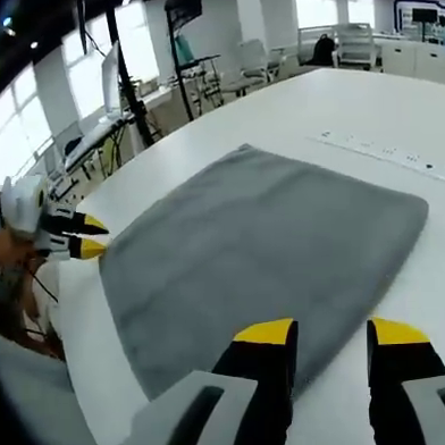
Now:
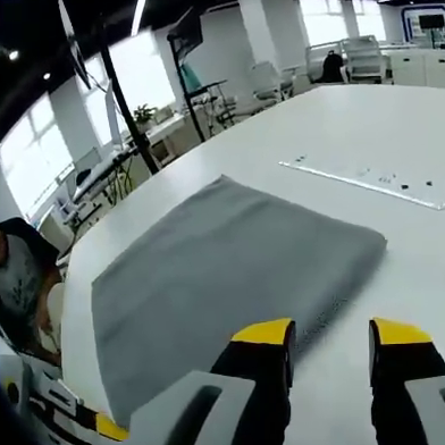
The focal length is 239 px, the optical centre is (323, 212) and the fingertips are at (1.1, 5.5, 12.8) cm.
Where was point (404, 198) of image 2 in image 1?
[430, 174]
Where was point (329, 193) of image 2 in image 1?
[363, 166]
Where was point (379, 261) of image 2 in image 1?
[422, 229]
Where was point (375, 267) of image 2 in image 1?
[418, 235]
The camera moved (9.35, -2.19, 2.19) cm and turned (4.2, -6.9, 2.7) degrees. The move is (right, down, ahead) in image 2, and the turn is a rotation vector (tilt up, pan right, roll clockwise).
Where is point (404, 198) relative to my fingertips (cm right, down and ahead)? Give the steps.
Same point in image 1: (430, 174)
Lens distortion: too large to triangulate
Estimated depth ≈ 28.4 cm
Right of the camera ≈ 10.1 cm
Down from the camera ≈ -1.8 cm
From the fingertips = (right, down, depth) − fingertips = (10.1, -1.8, 28.4) − (1.1, 5.5, 12.8) = (9.0, -7.3, 15.6) cm
Between the fingers? no
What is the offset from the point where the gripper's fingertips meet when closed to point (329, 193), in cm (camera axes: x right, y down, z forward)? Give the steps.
Same point in image 1: (363, 166)
Lens distortion: small
Corrected for the turn = (363, 166) rotated by (-4.2, 6.9, -2.7) degrees = (391, 180)
Parallax in x = 391 − 329 = 62 px
Pixels from centre = 391 − 323 = 68 px
Depth = (focal length × move right − pixels from centre × move ahead) ÷ parallax = (239 × 9.35 − 68 × 2.19) ÷ 62 = (2234.65 − 148.92) ÷ 62 = 2085.73 ÷ 62 = 33.6 cm
Right of the camera ≈ 1.0 cm
Down from the camera ≈ -2.7 cm
From the fingertips = (right, down, depth) − fingertips = (1.0, -2.7, 33.6) − (1.1, 5.5, 12.8) = (-0.1, -8.2, 20.8) cm
Between the fingers? no
